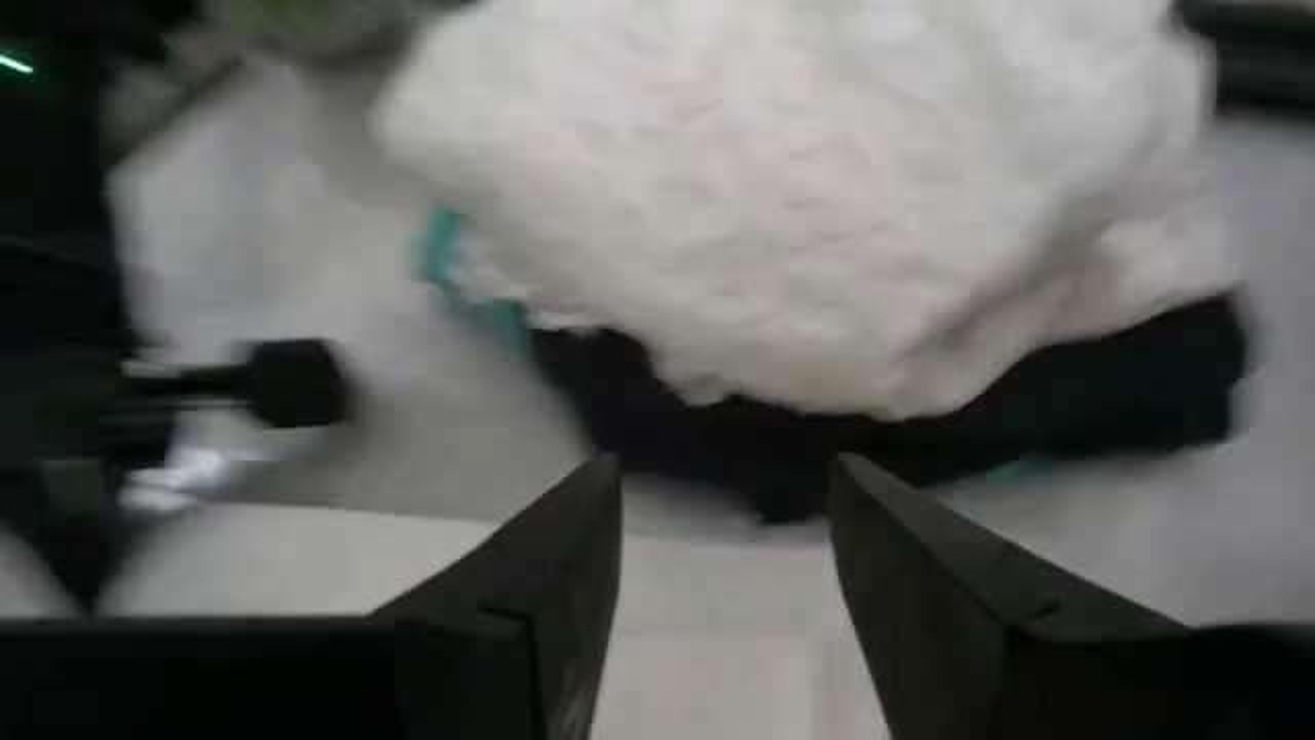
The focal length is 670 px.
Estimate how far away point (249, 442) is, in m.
0.297
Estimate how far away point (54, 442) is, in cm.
18.3
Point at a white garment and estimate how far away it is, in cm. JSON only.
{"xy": [855, 194], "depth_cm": 15.4}
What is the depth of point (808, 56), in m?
0.163
